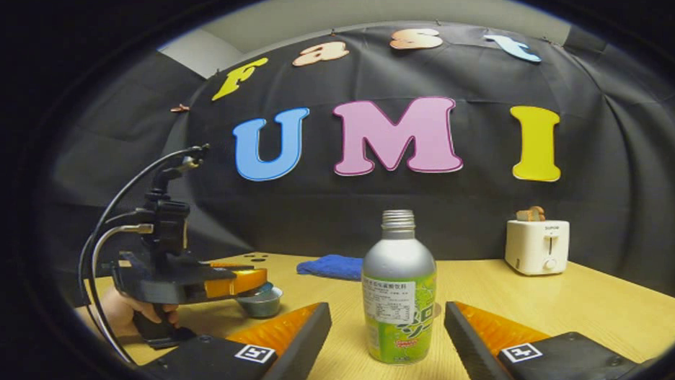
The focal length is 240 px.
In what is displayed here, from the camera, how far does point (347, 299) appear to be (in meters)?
0.395

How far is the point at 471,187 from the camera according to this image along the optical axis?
0.612 metres

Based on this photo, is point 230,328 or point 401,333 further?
point 230,328

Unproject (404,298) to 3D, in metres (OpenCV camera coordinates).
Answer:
(0.053, 0.101, 0.163)

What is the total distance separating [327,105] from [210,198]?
639mm

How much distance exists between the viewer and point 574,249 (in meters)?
0.452

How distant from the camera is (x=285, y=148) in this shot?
77.7cm

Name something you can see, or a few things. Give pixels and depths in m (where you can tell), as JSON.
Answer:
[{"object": "water bottle", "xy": [399, 289]}, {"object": "toaster", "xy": [536, 245], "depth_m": 0.380}]

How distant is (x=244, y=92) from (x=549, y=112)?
3.850 feet

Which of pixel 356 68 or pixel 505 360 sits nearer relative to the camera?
pixel 505 360

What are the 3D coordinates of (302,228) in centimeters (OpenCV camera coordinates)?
(-12.5, 14.9, 78.6)

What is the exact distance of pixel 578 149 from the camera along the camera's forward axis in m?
0.454

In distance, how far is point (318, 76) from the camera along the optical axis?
770 mm

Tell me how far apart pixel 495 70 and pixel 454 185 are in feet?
1.727

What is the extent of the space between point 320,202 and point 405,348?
0.620 m

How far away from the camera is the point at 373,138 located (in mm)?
701

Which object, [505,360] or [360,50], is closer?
[505,360]

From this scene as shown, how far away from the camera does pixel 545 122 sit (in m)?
0.504
